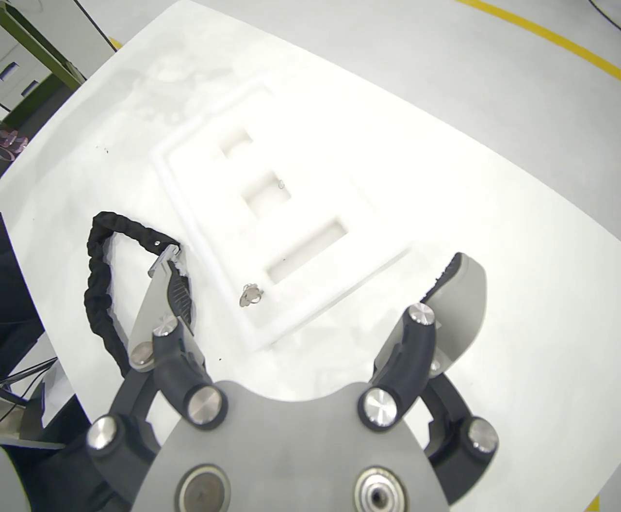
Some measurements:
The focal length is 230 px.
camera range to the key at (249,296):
242 millimeters
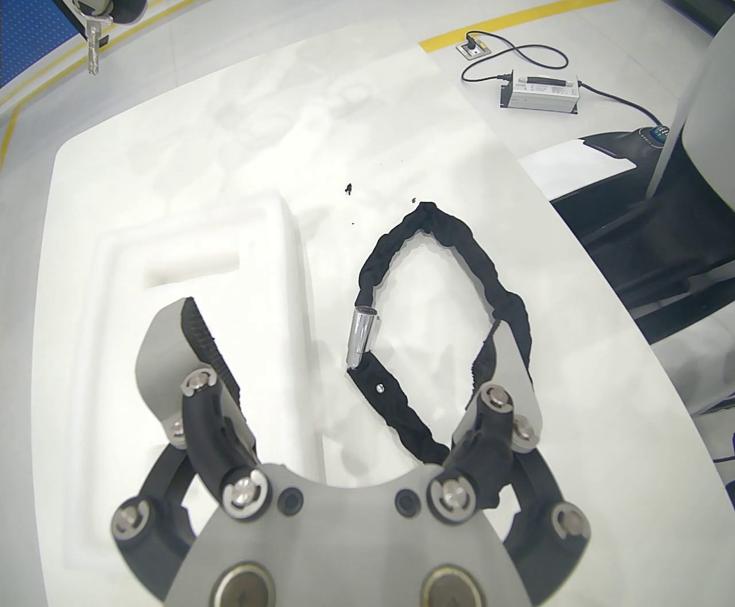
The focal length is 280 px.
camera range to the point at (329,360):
246 millimeters
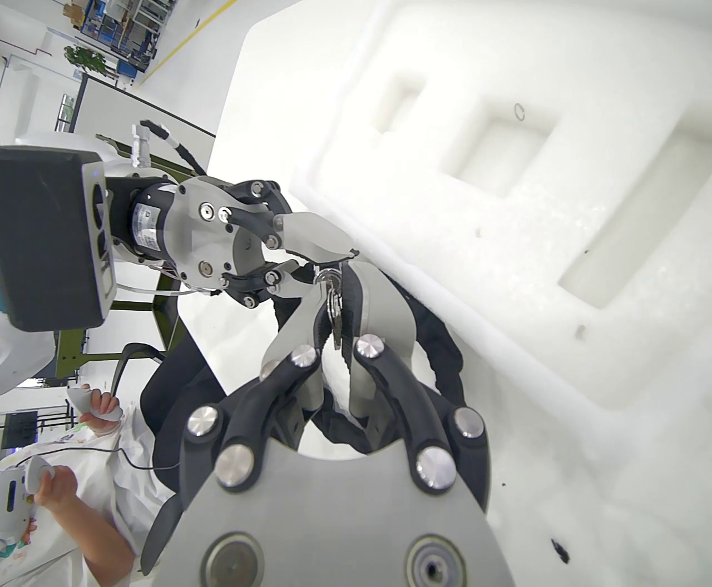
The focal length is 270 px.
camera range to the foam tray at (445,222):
175 millimeters
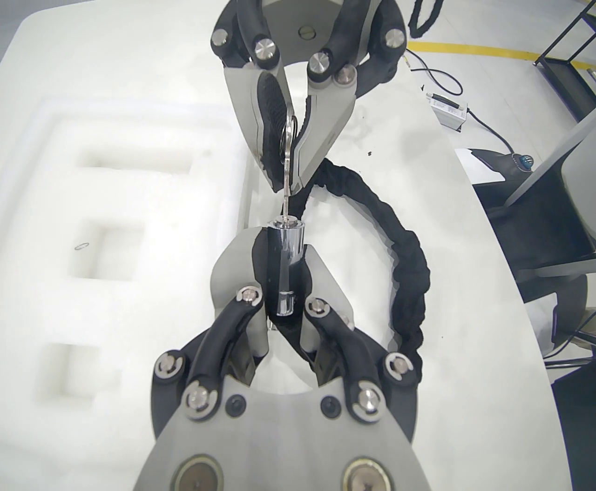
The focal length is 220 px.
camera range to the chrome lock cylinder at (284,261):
117 millimeters
